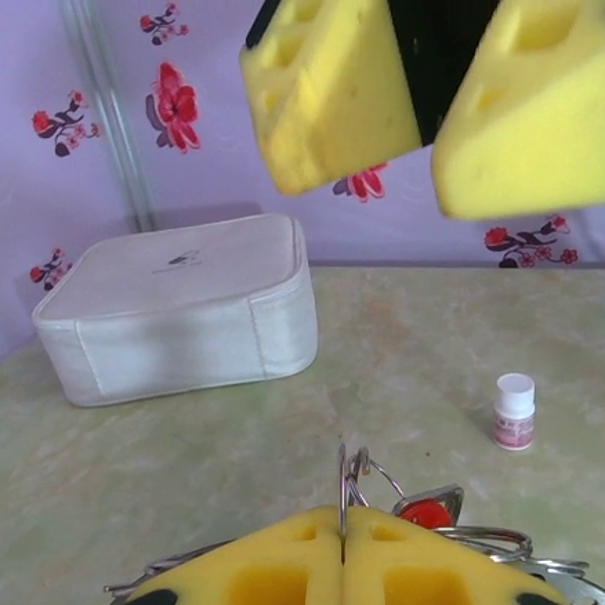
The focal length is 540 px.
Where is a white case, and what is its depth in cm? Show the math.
Pixel: (163, 311)
Edges: (37, 332), (311, 289)
Span in pixels = sqrt((311 - 37)**2 + (332 - 289)**2) = 277 px
True span ~ 24.8 cm
Distance from the camera = focal length * true span / span in pixels = 540 * 24.8 / 277 = 48.3 cm
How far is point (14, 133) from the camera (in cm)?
65.5
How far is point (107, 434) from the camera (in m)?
0.472
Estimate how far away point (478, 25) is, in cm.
14.8
